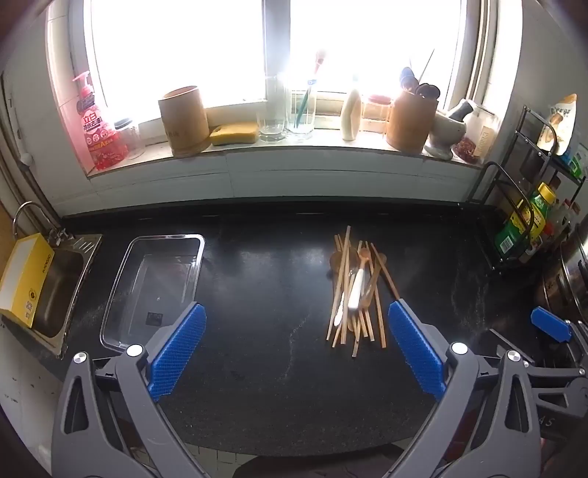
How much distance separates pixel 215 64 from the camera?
0.378 metres

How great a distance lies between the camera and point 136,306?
382 mm

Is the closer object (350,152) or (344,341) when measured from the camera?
(344,341)

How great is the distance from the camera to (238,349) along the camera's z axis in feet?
1.145

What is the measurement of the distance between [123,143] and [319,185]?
1.734 ft

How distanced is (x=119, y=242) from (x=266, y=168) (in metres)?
0.461

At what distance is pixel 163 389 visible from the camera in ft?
0.201

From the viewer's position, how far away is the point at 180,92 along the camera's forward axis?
36.9 centimetres

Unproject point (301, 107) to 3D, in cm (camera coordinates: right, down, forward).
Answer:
(1.3, -27.1, 41.2)

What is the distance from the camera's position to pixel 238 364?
33.1 centimetres

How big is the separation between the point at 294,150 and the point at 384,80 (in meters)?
0.267

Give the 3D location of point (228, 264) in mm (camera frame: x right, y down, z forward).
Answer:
(-141, 55, 463)

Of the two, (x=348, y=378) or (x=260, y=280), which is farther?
(x=260, y=280)

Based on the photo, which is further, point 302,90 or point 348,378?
point 302,90

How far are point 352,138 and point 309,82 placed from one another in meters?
0.159

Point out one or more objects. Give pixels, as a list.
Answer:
- sink (55, 289)
- clear tray (154, 289)

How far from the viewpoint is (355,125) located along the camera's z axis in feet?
1.416

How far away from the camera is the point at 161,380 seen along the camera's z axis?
63mm
